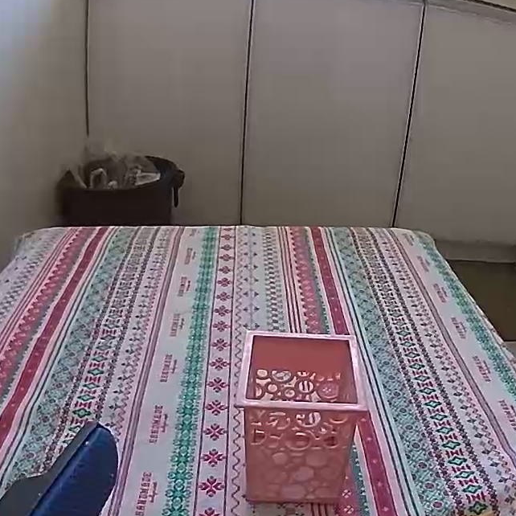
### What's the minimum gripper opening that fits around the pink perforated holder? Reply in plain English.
My estimate is 69 millimetres.

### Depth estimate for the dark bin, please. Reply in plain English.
Estimated at 947 millimetres.

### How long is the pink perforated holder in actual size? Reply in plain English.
Probably 119 millimetres.

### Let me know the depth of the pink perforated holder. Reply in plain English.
283 millimetres or so.

